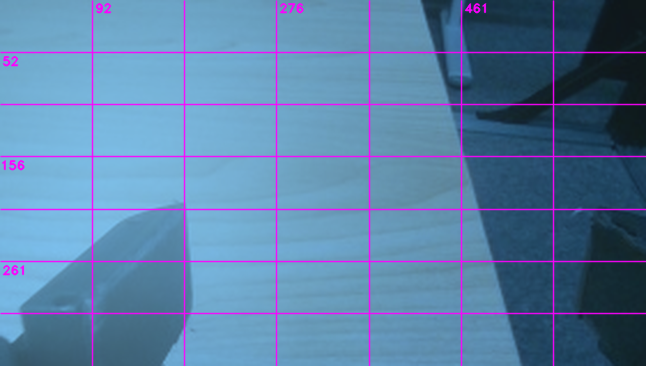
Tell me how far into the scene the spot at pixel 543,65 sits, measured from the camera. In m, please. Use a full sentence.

In camera coordinates, the spot at pixel 543,65 has a depth of 1.532 meters.

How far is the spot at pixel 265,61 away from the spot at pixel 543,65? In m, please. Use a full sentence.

The straight-line distance between the spot at pixel 265,61 and the spot at pixel 543,65 is 1.484 meters.

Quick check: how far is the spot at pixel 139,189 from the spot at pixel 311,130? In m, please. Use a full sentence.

From the spot at pixel 139,189 to the spot at pixel 311,130 it is 0.075 meters.

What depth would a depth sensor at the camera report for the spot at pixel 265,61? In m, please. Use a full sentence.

The spot at pixel 265,61 appears at a camera distance of 0.261 meters.

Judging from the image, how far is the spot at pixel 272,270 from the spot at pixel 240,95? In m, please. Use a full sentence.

The direct distance between the spot at pixel 272,270 and the spot at pixel 240,95 works out to 0.106 meters.

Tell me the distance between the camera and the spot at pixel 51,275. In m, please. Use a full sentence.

The z-distance from the camera to the spot at pixel 51,275 is 0.151 meters.

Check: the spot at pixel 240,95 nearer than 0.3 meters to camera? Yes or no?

Yes.

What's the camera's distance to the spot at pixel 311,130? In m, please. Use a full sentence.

By my estimate, the spot at pixel 311,130 is 0.217 meters from the camera.

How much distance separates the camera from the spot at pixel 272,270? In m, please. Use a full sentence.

Relative to the camera, the spot at pixel 272,270 sits at a depth of 0.158 meters.

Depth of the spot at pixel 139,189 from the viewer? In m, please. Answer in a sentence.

The distance from the camera to the spot at pixel 139,189 comes out to 0.183 meters.

